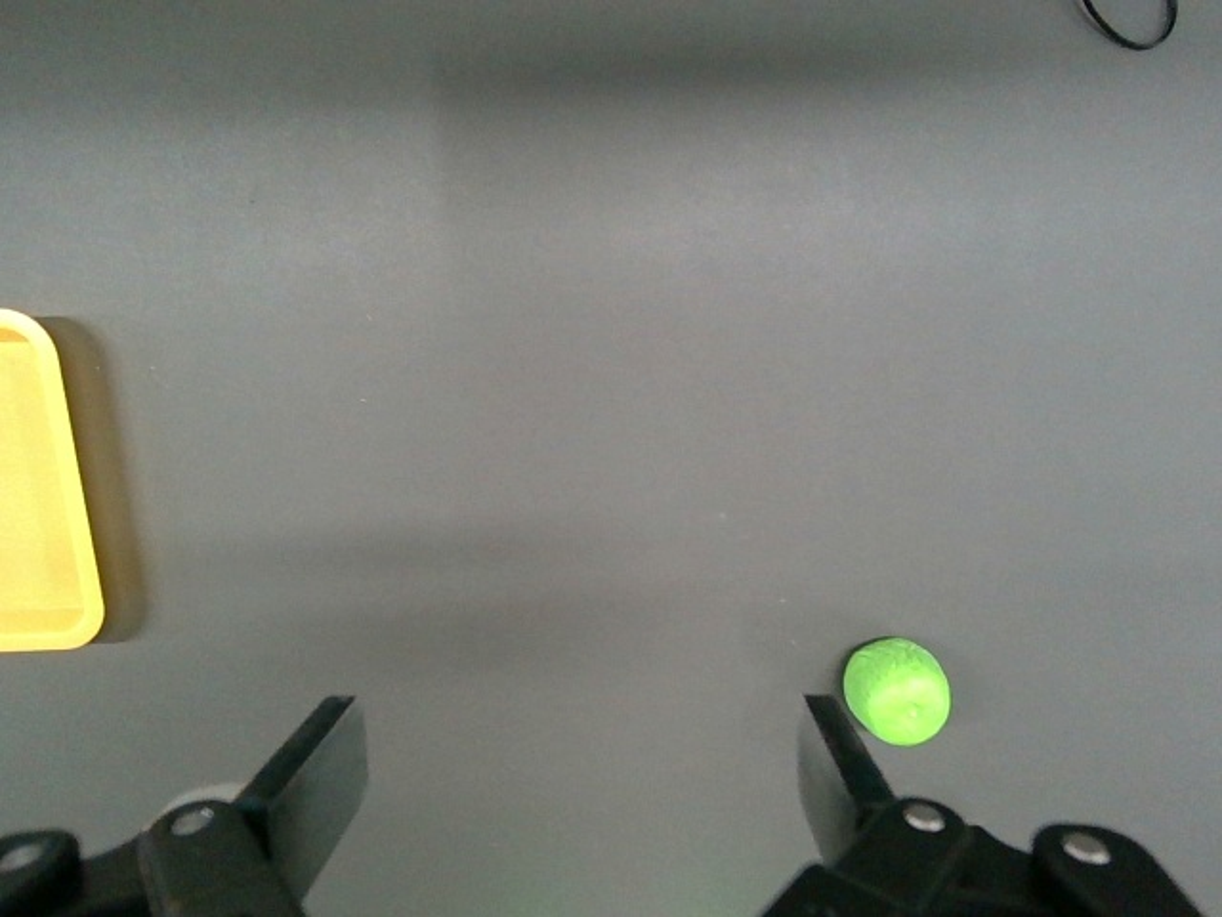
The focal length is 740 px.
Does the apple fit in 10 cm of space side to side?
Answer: yes
